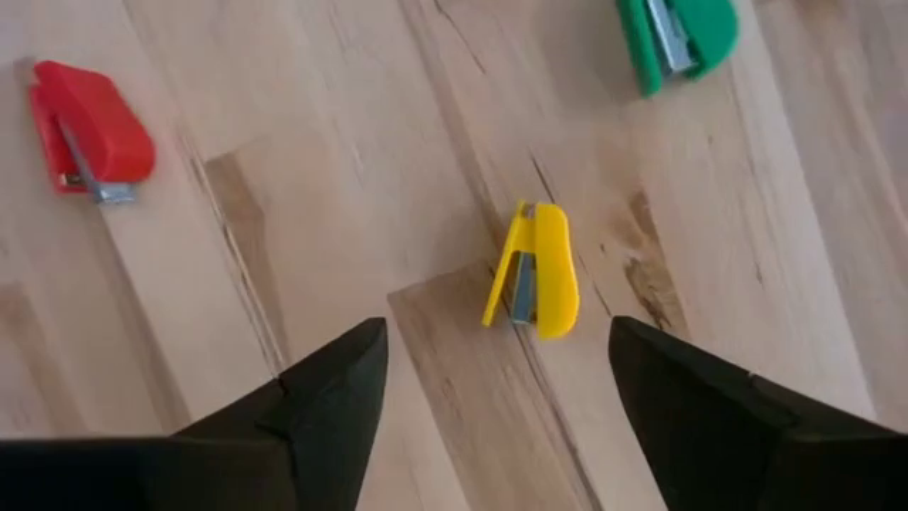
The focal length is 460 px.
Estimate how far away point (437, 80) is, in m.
0.145
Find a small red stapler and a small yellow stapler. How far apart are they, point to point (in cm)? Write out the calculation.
Small red stapler: at (95, 141), depth ≈ 14.6 cm
Small yellow stapler: at (546, 297), depth ≈ 13.0 cm
Difference across the image ≈ 15.0 cm
Depth difference = 14.6 − 13.0 = 1.6 cm
Total distance = √(difference across the image² + depth difference²) = √(15.0² + 1.6²) = 15.1 cm
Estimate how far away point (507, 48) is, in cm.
14.1
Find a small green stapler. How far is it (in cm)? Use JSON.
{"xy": [678, 30], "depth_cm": 12.0}
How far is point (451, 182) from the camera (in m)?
0.149
